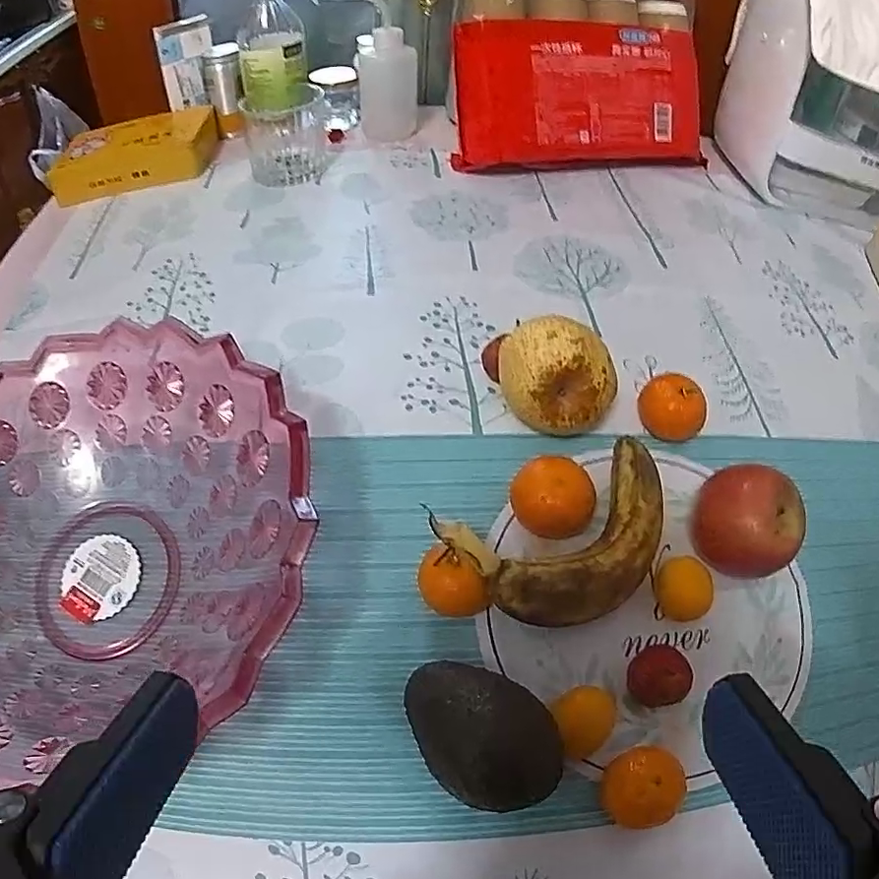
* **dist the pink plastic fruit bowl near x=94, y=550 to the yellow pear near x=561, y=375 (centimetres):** 29
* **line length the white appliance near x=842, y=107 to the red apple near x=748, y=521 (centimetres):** 51
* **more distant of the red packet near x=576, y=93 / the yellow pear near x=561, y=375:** red packet
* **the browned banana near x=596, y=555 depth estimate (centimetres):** 29
